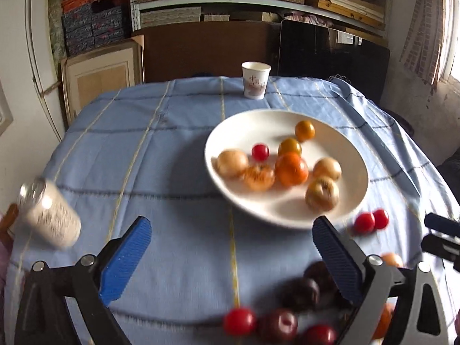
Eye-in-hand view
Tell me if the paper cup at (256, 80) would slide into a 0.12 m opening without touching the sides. yes
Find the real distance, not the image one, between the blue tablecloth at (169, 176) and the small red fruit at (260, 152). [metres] I get 0.141 m.
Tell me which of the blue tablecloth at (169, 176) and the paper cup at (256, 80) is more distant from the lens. Probably the paper cup.
